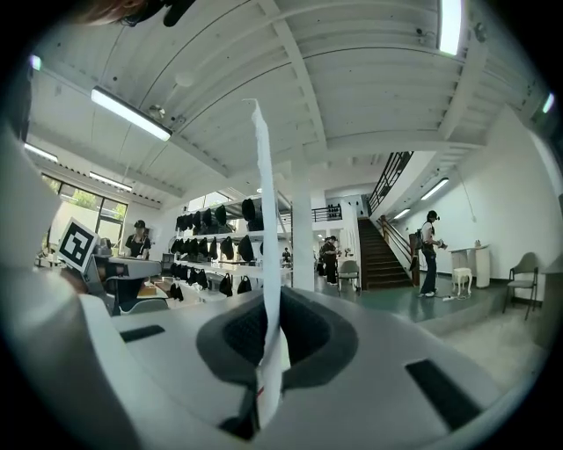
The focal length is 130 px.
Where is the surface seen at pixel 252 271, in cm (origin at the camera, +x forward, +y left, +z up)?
(134.5, 29.6, -51.3)

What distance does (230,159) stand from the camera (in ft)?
7.175

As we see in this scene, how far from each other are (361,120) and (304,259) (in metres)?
1.957

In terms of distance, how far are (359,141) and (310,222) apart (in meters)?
1.371

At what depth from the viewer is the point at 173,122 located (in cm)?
126.1

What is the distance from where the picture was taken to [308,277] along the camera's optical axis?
1.466 meters

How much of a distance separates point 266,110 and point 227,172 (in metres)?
1.487

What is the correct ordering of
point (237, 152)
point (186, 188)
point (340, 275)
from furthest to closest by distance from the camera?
1. point (186, 188)
2. point (340, 275)
3. point (237, 152)

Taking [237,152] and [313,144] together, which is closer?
[313,144]

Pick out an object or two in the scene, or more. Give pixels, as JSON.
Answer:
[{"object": "sheet", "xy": [267, 220]}]

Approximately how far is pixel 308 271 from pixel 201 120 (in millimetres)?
2363

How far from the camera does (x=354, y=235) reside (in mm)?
2958

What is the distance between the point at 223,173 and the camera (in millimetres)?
2377

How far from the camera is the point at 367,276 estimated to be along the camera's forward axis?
2706 mm

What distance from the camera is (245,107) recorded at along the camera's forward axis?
126.5cm

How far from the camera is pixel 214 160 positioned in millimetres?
2147

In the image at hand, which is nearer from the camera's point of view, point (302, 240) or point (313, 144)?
point (302, 240)

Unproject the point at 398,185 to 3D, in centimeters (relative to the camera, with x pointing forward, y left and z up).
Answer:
(283.2, -316.9, 102.4)
